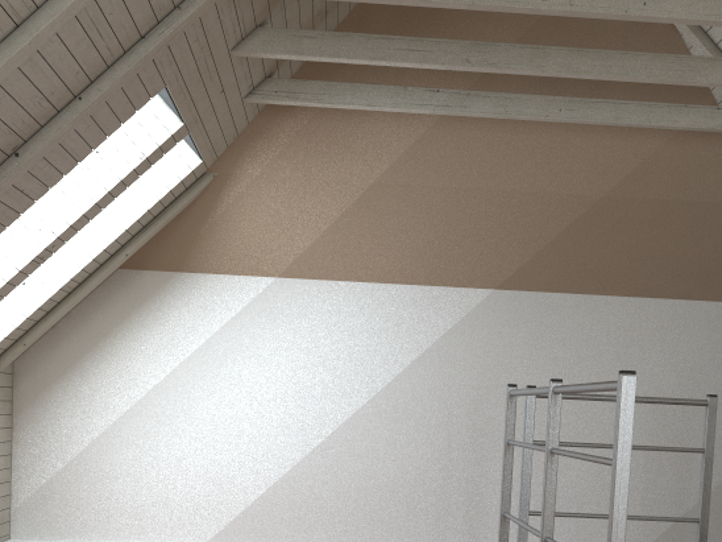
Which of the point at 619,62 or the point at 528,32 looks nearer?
the point at 619,62

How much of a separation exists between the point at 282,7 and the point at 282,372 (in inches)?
72.0

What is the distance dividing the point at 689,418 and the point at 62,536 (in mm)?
2995

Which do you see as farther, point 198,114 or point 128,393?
point 128,393

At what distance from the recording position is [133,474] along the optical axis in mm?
5321

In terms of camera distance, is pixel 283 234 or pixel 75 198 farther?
pixel 283 234

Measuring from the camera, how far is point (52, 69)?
10.2 feet

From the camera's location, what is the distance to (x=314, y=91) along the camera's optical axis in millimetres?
4703

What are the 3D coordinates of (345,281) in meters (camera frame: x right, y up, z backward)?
(-0.07, -0.05, -5.45)

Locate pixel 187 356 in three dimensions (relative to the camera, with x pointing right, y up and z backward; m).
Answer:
(-0.80, -0.39, -5.39)

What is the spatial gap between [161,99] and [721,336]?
9.18 feet

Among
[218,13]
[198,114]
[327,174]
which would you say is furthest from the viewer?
[327,174]

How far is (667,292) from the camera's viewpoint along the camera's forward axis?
5.47 meters

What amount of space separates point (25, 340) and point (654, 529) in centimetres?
300

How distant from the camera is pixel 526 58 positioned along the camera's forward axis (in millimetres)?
4123

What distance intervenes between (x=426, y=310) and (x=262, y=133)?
1087 millimetres

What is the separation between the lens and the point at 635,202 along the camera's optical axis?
207 inches

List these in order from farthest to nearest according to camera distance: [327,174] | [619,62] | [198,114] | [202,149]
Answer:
1. [327,174]
2. [202,149]
3. [198,114]
4. [619,62]

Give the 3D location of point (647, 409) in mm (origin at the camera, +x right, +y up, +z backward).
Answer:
(1353, -642, -5430)

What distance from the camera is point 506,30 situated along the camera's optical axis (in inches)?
192

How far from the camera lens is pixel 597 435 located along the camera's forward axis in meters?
5.41

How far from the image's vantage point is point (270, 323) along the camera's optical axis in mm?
5420

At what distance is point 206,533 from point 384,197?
173 cm
